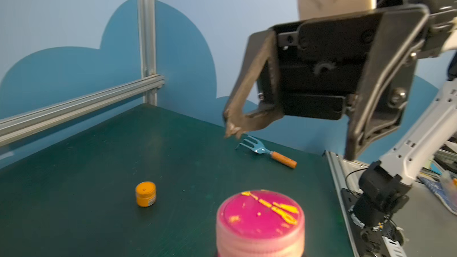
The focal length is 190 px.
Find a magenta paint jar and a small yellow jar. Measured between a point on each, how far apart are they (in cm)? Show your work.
Magenta paint jar: pixel (259, 217), depth ≈ 6.8 cm
Small yellow jar: pixel (146, 193), depth ≈ 35.3 cm
Gap across the image ≈ 21.2 cm
Depth gap = 35.3 − 6.8 = 28.5 cm
Straight-line distance = √(gap across the image² + depth gap²) = √(21.2² + 28.5²) = 35.5 cm
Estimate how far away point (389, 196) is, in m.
0.401
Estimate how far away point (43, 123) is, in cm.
38.8
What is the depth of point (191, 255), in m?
0.315
